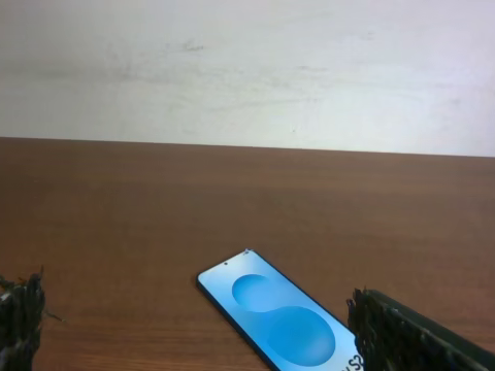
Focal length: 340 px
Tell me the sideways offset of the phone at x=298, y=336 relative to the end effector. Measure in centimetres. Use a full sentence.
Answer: To be in line with the phone at x=298, y=336, the fingertips should slide 7.8 cm right.
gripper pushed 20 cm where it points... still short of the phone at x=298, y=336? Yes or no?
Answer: no
